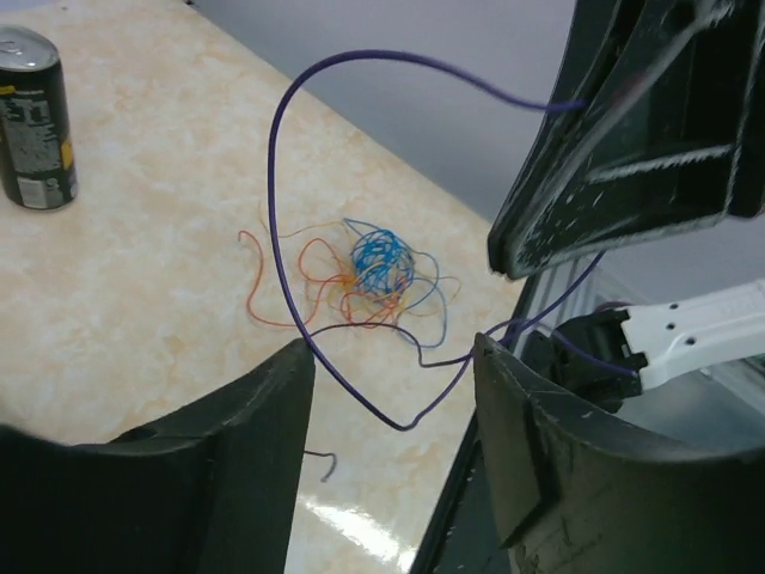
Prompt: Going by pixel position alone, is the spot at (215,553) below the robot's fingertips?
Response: Yes.

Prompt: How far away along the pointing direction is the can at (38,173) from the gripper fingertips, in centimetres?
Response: Around 23.7 centimetres forward.

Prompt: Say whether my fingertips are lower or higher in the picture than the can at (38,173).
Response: In the picture, the fingertips appear lower than the can at (38,173).

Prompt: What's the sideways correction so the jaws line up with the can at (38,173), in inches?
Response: Something like 11.6 inches left.

